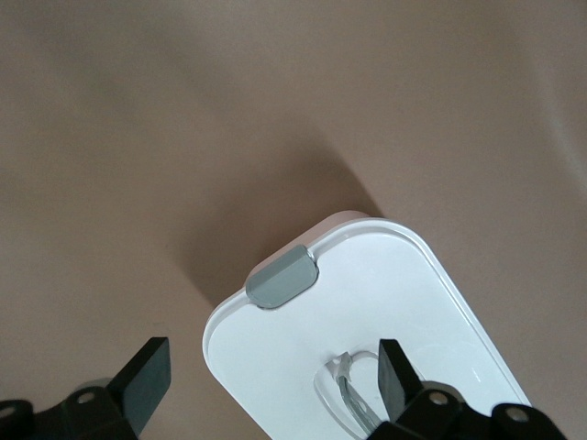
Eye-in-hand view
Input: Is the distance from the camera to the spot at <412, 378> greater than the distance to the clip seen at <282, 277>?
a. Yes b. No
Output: b
